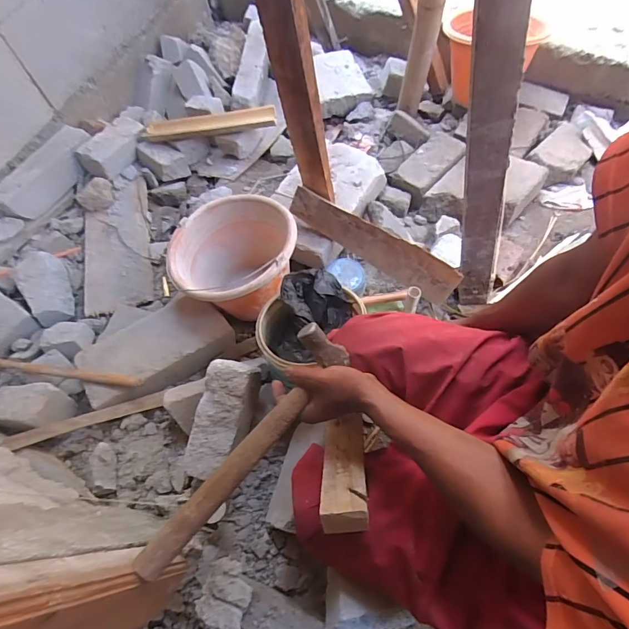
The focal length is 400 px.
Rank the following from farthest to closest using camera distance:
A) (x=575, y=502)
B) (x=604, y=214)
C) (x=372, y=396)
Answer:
(x=372, y=396) > (x=604, y=214) > (x=575, y=502)

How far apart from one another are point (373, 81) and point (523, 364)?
114.5 centimetres

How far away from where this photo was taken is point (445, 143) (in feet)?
3.588

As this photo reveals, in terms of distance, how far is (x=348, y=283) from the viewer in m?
0.865

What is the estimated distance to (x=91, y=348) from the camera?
2.716 ft

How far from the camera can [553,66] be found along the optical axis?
1.123m

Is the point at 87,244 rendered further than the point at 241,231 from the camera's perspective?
Yes

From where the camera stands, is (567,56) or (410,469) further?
(567,56)

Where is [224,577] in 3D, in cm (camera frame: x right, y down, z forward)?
(-13.3, 39.2, 57.1)

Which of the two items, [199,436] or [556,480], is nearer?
[556,480]

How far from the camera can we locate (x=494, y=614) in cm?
39.8

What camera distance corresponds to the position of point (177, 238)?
2.718 feet

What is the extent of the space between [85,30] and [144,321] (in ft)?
2.502

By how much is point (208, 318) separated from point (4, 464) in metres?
0.406

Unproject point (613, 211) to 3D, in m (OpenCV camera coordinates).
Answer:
(0.250, -0.085, 0.328)

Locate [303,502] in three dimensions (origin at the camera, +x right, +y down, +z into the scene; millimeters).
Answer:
(-15, 259, 528)

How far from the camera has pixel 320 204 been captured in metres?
0.886

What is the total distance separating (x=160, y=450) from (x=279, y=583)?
318 mm

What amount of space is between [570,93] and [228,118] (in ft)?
3.056

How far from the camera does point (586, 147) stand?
3.523 ft

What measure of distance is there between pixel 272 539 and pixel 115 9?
1.316m

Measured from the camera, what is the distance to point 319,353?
0.495 meters

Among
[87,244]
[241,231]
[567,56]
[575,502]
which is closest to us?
[575,502]
